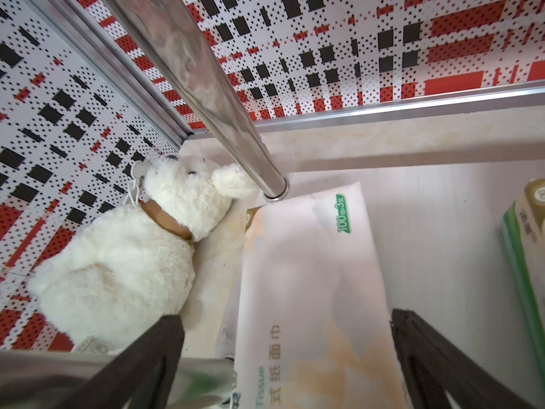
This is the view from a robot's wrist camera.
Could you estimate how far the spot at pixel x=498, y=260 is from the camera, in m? 0.140 metres.
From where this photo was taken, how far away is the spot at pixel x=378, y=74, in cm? Approximately 33.7 centimetres.
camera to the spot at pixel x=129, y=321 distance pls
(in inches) It's 9.2 inches away.
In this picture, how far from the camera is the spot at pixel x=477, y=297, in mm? 137 millimetres from the camera.
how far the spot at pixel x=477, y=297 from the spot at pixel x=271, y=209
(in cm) That's roughly 14.1 centimetres.
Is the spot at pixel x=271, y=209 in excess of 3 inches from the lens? yep
